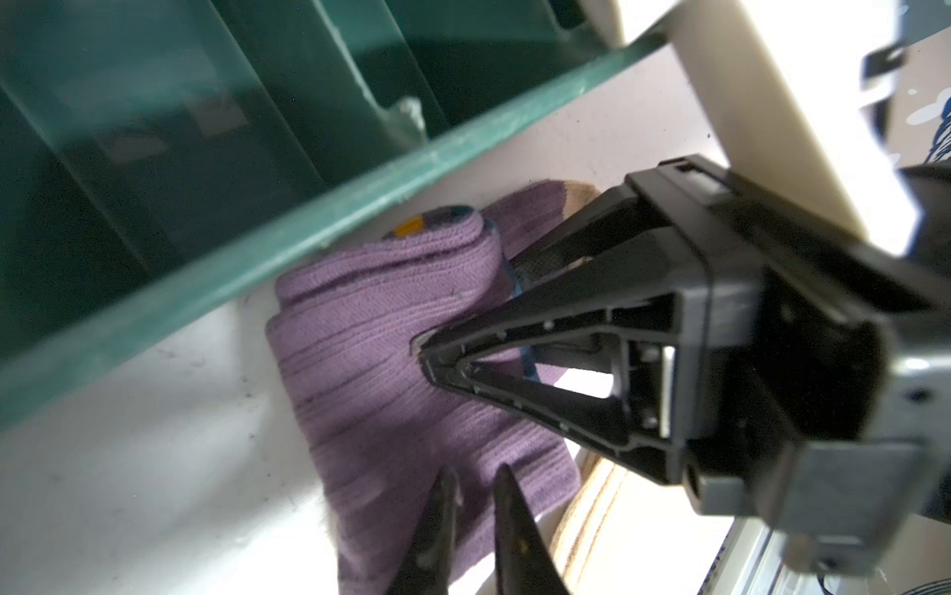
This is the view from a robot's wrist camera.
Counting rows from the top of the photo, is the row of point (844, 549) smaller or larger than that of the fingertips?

The row number is larger for point (844, 549).

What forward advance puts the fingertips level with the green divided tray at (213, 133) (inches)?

2.2 inches or so.

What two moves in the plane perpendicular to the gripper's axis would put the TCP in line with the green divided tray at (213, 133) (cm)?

You'd move 8.2 centimeters left and 8.3 centimeters up.

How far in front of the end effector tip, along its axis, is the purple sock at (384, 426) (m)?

Looks like 0.015 meters.

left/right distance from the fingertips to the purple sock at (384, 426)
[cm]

Around 2.7 centimeters left.

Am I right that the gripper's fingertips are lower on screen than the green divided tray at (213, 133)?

Yes.

